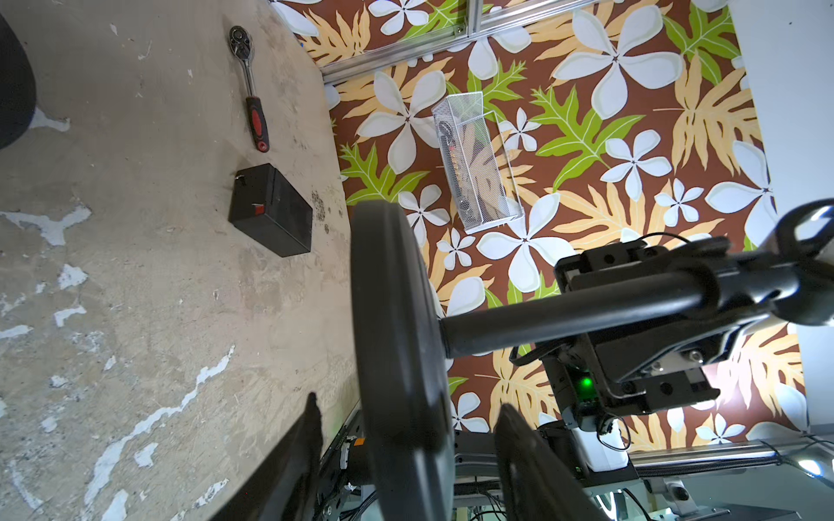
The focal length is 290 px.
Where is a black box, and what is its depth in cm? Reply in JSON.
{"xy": [270, 212], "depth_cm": 33.2}
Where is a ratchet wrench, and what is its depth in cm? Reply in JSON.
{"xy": [239, 37], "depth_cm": 38.3}
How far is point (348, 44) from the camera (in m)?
0.707
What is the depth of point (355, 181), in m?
0.796
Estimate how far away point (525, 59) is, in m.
0.723
